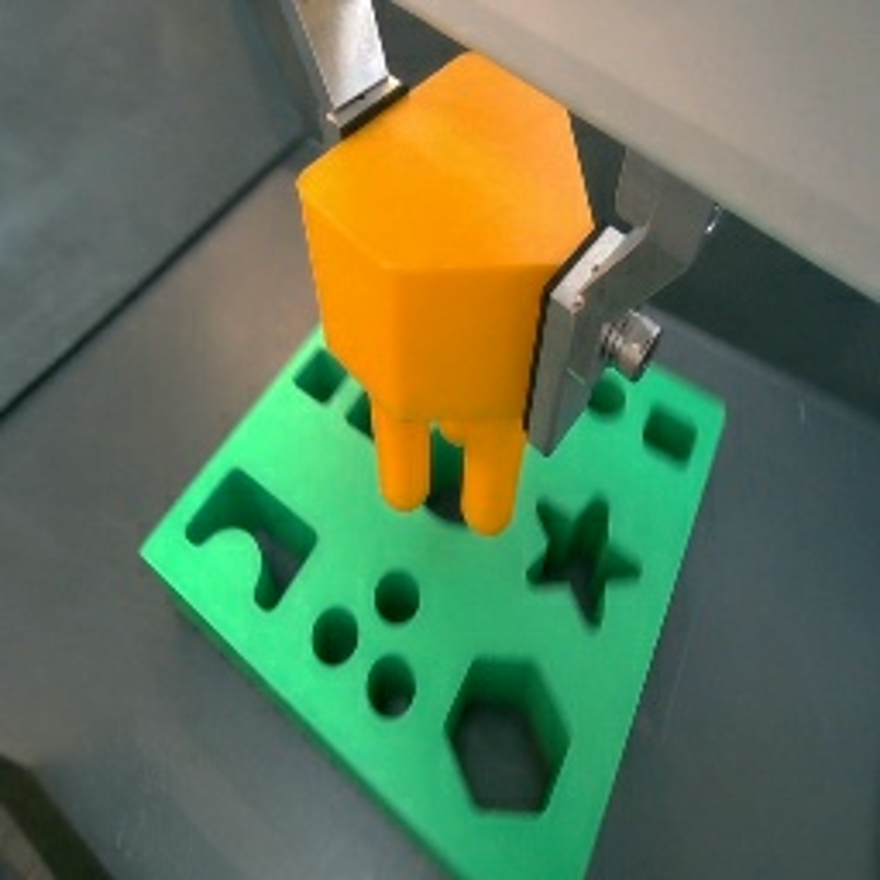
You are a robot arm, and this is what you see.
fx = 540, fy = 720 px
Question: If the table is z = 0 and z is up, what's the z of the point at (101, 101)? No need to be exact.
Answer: 72 mm

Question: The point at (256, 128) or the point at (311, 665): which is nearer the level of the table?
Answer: the point at (256, 128)

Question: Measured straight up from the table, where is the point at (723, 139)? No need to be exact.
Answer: 248 mm

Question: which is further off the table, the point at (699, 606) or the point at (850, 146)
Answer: the point at (850, 146)

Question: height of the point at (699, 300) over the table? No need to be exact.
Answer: 18 mm

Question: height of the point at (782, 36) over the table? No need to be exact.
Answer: 258 mm

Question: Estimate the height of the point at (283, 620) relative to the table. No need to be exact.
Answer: 49 mm

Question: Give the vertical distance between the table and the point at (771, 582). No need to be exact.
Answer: 0 mm

